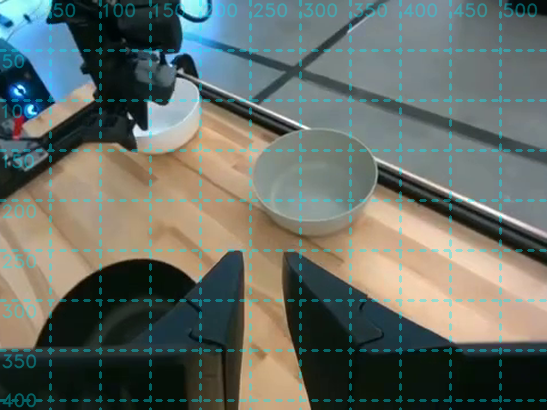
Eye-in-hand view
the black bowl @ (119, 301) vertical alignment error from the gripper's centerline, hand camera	167 millimetres down.
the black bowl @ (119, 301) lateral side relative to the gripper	Left.
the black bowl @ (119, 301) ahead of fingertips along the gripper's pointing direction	216 millimetres.
